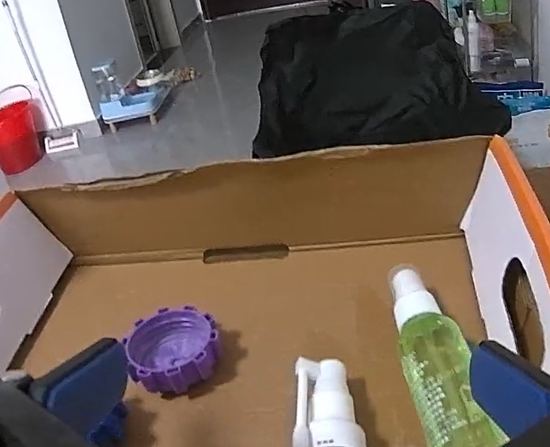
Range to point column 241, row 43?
approximately 3.57 meters
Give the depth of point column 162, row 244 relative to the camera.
approximately 0.36 meters
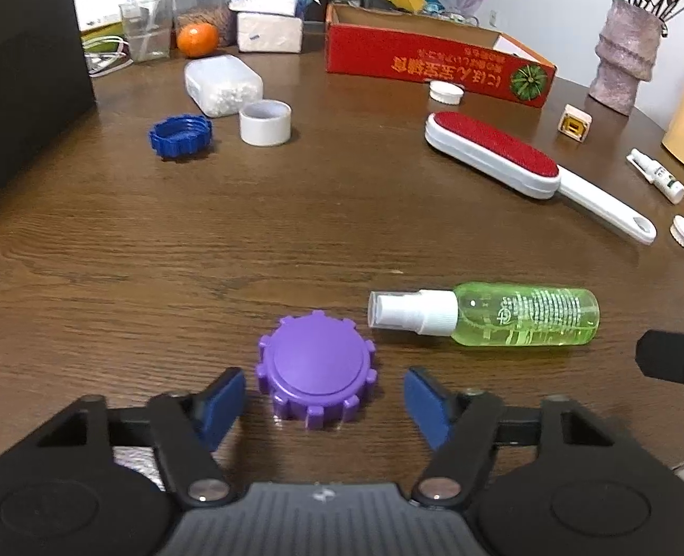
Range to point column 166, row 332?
approximately 0.19 meters
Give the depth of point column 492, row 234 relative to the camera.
approximately 0.27 meters
